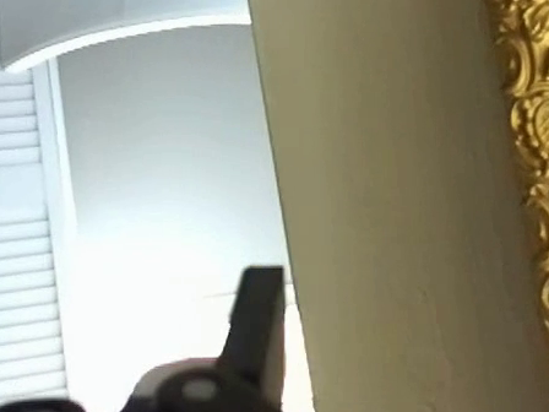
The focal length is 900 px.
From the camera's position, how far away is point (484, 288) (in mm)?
339

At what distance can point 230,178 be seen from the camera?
2050mm

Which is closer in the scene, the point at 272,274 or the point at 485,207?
the point at 272,274

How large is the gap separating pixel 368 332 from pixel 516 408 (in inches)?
2.46

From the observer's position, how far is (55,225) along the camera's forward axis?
5.835ft

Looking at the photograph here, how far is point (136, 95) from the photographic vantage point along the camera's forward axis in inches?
80.53

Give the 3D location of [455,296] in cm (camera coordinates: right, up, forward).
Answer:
(7.0, -3.5, 34.1)

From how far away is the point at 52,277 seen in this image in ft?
5.763

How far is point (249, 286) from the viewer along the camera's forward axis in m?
0.148

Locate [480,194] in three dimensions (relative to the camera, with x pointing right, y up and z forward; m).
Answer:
(0.081, 0.004, 0.344)

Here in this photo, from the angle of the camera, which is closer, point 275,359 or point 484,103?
point 275,359

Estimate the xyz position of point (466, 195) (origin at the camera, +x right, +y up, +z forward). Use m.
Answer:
(0.075, 0.004, 0.345)

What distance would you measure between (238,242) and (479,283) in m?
1.694

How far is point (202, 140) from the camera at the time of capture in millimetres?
2056

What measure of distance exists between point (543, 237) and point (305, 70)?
0.129 m

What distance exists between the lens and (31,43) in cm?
136.8

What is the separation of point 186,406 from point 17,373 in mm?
1674

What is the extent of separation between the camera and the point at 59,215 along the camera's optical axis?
1.786 m

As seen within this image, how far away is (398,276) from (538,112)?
93mm

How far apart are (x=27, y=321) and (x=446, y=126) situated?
1494 millimetres
